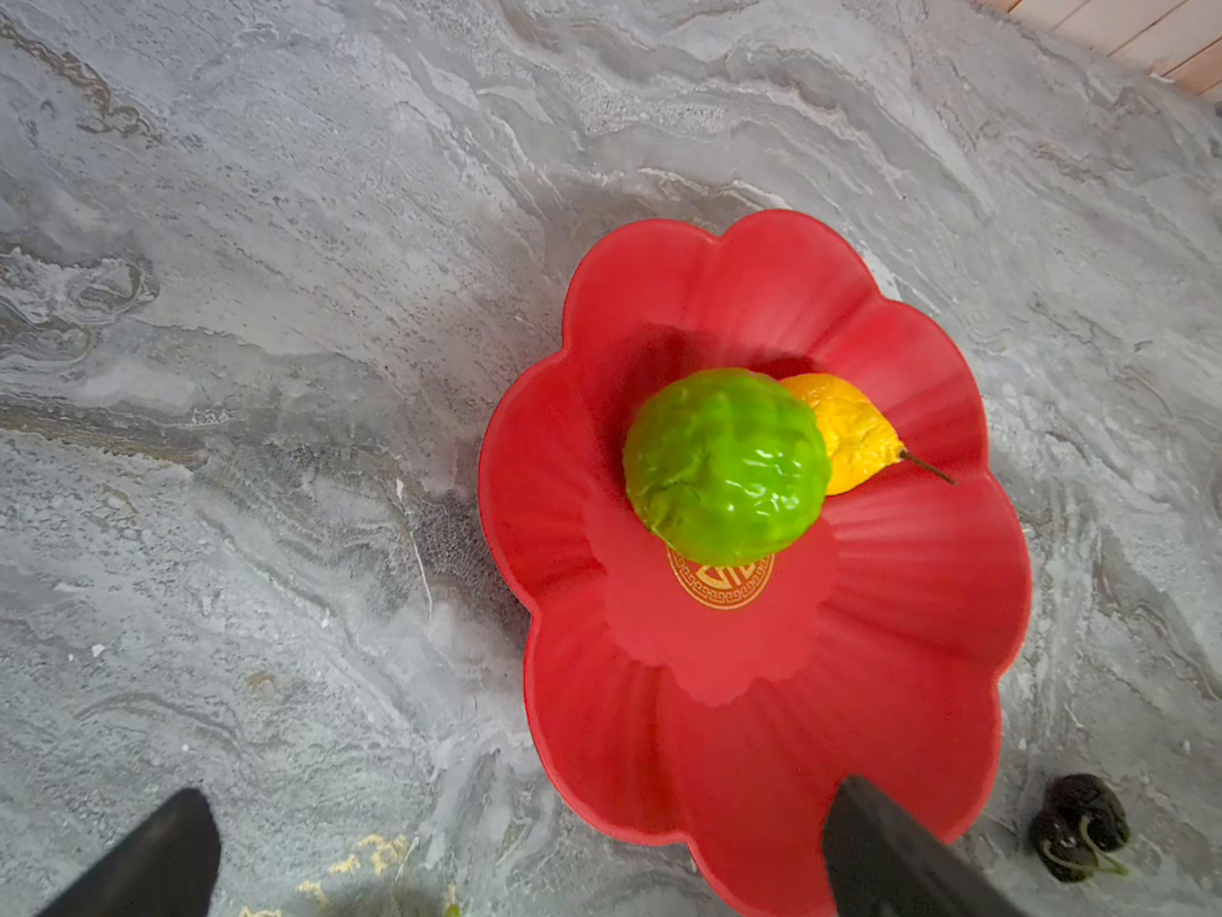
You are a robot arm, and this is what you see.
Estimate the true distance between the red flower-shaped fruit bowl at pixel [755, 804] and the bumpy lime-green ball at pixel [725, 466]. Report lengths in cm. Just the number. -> 13.0
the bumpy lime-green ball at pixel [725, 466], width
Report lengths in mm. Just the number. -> 73
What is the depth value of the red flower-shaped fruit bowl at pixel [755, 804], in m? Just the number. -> 0.246
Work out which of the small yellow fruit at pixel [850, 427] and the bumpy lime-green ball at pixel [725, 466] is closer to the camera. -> bumpy lime-green ball
